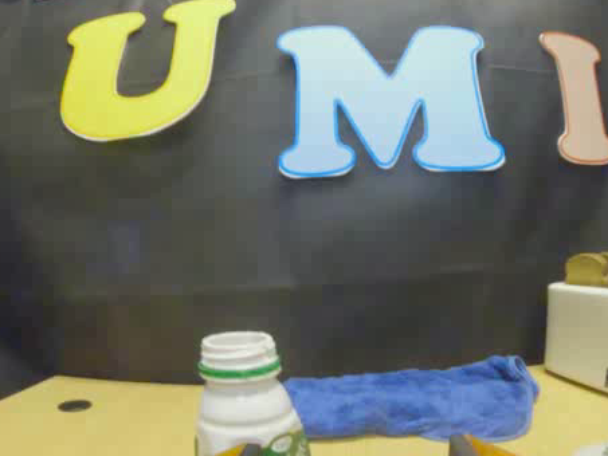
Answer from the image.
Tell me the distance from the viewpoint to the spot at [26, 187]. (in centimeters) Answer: 70.3cm
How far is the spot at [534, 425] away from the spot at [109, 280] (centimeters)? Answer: 68.5cm
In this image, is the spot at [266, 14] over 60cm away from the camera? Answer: yes
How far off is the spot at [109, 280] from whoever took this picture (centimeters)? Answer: 67.7cm
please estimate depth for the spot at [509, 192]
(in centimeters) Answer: 65.6cm
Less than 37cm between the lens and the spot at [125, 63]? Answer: no
